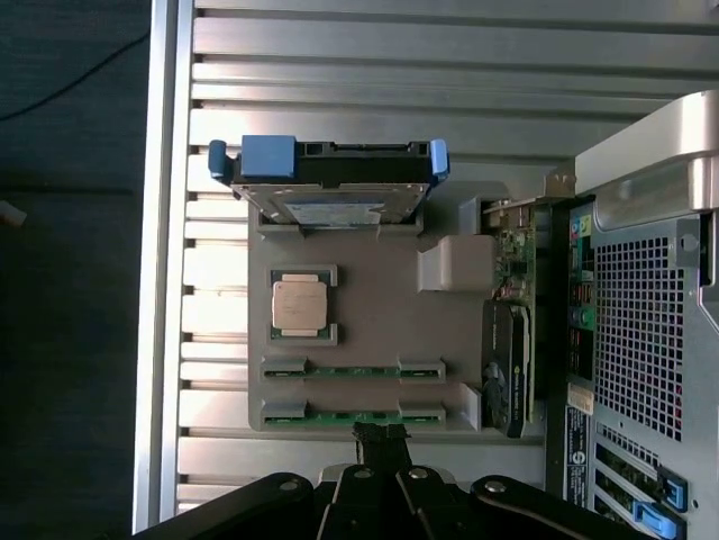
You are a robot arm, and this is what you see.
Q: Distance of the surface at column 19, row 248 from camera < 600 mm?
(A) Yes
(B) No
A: B
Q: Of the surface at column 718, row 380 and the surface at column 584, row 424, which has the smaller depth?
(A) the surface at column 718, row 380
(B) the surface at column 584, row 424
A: A
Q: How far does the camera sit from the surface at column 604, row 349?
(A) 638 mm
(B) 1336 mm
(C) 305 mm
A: C
